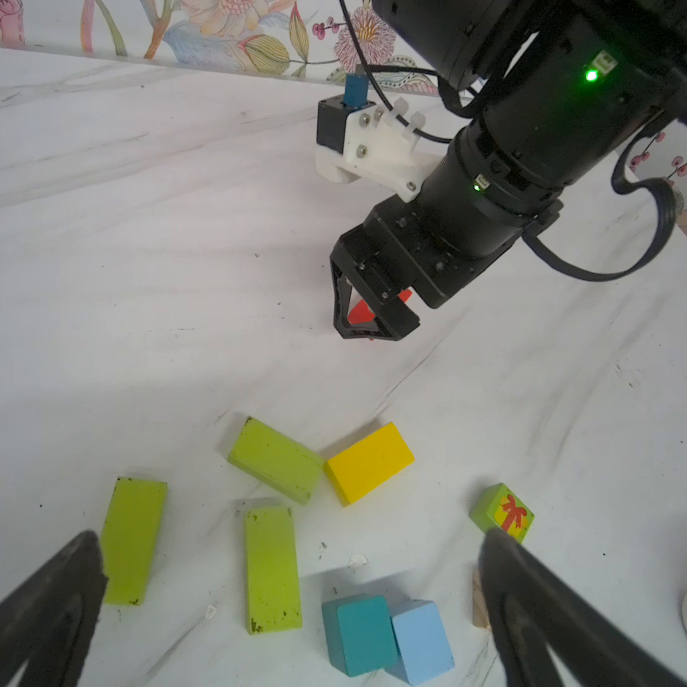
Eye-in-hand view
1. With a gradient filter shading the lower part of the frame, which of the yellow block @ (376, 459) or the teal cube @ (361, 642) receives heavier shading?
the teal cube
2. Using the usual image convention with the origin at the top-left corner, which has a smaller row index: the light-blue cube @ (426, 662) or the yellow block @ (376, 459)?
the yellow block
